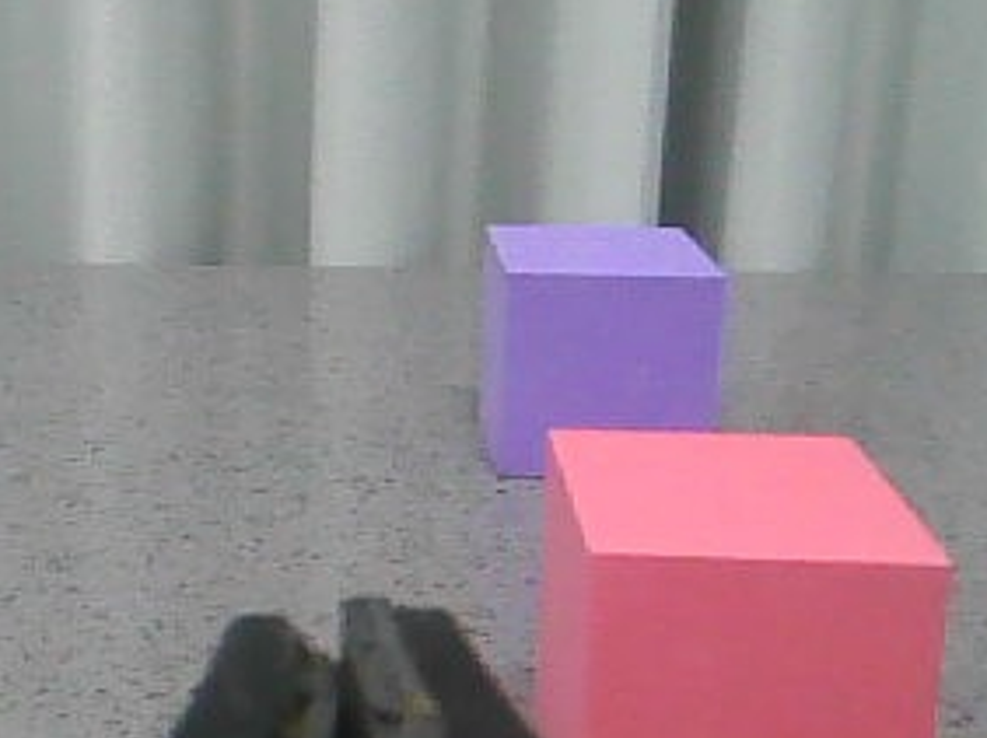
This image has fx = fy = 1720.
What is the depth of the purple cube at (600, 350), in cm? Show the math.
True size ≈ 6.4 cm
Opposite edges: (486, 347), (720, 354)
Size in the image = sqrt((720 - 486)^2 + (354 - 347)^2) = 234 px
Distance = focal length * true size / size in the image = 1720 * 6.4 / 234 = 47.0 cm
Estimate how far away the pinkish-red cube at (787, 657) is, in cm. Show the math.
True size ≈ 7.3 cm
Opposite edges: (539, 644), (938, 665)
Size in the image = sqrt((938 - 539)^2 + (665 - 644)^2) = 400 px
Distance = focal length * true size / size in the image = 1720 * 7.3 / 400 = 31.4 cm
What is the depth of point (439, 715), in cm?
9.4
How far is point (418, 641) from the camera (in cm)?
10.6
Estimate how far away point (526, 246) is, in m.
0.50
